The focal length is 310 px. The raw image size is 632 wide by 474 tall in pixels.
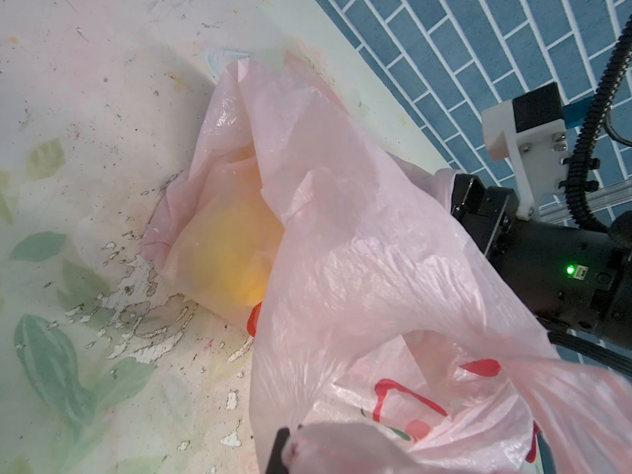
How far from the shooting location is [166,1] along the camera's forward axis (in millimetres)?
305

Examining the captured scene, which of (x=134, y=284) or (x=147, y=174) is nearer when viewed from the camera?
(x=134, y=284)

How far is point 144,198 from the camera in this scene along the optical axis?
0.226 m

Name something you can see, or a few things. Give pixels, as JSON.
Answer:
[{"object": "fake fruits", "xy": [227, 259]}]

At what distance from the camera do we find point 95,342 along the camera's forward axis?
0.576ft

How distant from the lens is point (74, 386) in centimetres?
16.2

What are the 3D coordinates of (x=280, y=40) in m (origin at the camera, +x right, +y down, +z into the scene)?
(-0.049, -0.237, 0.422)

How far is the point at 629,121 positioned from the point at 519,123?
2.245ft

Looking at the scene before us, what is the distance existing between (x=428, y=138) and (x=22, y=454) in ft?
2.621

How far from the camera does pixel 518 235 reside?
0.198 meters

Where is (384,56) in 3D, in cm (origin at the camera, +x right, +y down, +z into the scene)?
(12.5, -31.3, 62.3)

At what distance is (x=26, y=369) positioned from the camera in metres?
0.151

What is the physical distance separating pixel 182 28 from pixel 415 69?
46.9cm

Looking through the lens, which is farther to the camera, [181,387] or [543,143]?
[543,143]

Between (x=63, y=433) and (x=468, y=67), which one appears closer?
(x=63, y=433)

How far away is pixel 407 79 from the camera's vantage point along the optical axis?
653 mm

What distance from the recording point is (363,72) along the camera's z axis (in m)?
0.578

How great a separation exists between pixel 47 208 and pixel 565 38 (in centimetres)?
75.5
